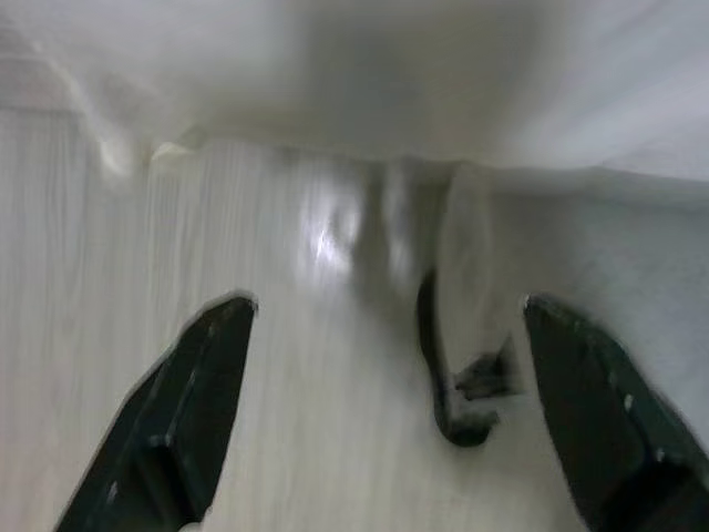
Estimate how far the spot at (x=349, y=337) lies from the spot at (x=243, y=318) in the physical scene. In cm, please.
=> approx. 41.8 centimetres
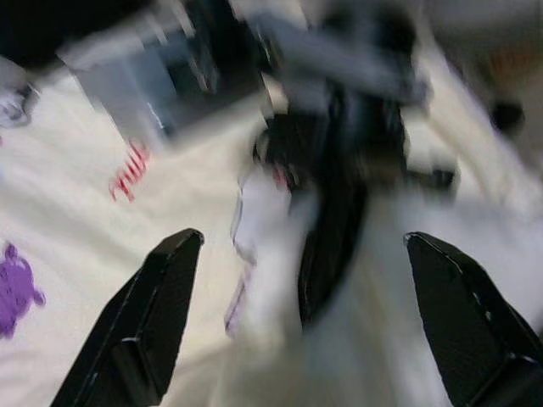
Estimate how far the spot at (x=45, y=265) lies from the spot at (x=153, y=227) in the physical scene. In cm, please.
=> approx. 11.2 centimetres
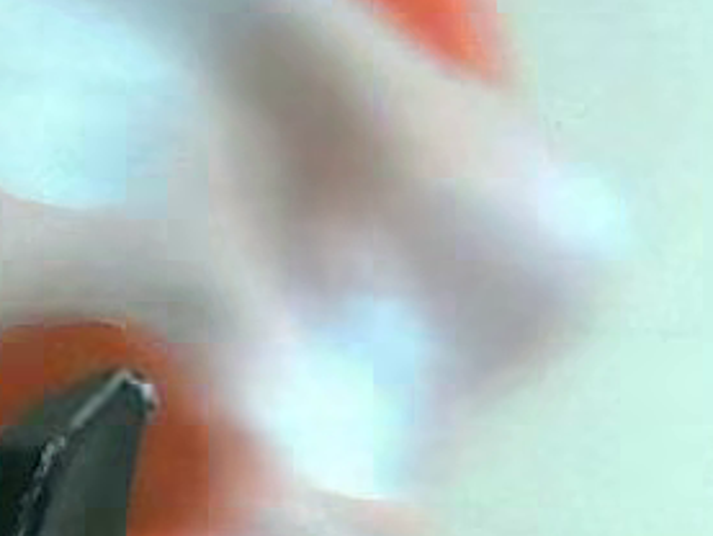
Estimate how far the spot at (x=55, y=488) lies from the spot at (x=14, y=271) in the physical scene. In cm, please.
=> approx. 4.1 centimetres
